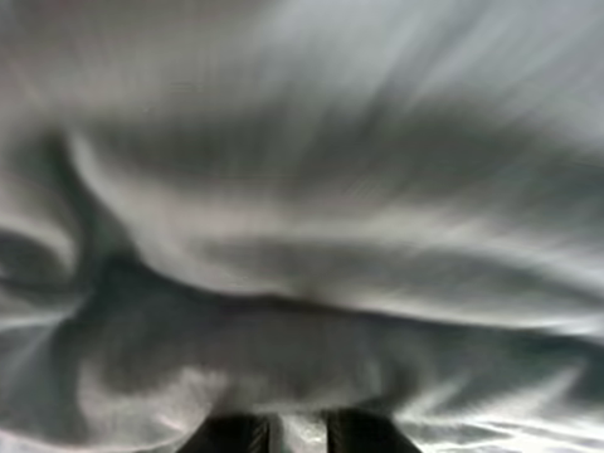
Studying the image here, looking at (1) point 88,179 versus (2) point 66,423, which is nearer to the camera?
(1) point 88,179

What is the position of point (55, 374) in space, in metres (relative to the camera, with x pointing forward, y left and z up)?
(0.085, 0.051, -0.031)

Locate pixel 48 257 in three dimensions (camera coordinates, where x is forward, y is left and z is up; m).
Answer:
(0.071, 0.044, -0.005)

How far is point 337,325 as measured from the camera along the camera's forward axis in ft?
0.264

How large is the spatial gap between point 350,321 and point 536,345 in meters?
0.042

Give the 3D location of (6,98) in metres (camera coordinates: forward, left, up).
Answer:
(0.053, 0.038, 0.017)

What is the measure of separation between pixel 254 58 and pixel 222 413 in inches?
2.11

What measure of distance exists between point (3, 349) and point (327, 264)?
2.77 inches

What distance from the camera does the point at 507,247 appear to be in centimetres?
6.9

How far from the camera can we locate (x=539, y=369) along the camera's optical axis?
0.288 feet

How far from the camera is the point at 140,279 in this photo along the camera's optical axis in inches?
3.04

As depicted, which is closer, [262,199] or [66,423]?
[262,199]

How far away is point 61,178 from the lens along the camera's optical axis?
0.203 feet

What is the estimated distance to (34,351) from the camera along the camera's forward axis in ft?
0.275

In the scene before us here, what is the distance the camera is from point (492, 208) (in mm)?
64

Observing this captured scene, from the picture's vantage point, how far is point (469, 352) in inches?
3.33

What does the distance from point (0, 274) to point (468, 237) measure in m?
0.083

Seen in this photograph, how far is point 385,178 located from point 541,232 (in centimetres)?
2.9

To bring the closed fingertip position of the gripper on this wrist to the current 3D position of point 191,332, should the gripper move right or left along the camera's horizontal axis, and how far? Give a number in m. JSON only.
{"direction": "left", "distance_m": 0.020}

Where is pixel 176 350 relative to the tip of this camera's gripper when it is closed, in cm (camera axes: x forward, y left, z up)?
(-1.6, 2.3, 1.0)

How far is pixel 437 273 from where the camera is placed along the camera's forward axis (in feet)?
0.243

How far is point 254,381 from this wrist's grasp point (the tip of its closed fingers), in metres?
0.021

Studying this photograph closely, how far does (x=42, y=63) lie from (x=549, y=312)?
0.308ft
